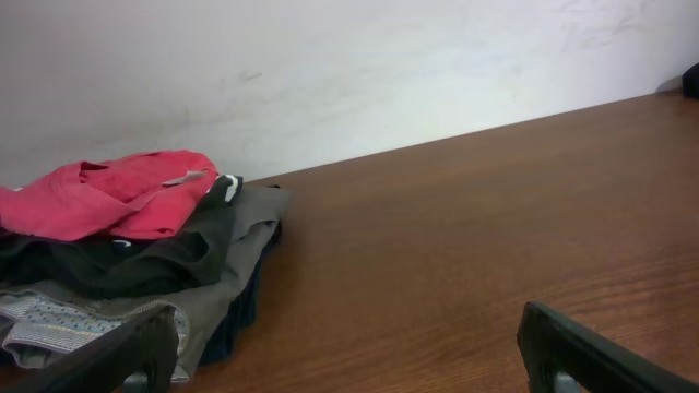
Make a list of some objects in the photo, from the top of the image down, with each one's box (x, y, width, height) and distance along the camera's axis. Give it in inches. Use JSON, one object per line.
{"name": "red folded shirt", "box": [0, 151, 217, 90], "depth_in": 12.4}
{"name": "black object", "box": [0, 177, 235, 122], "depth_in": 11.4}
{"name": "gray folded clothing", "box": [0, 186, 292, 196], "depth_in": 10.9}
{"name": "dark blue folded clothing", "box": [199, 223, 83, 143], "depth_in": 12.8}

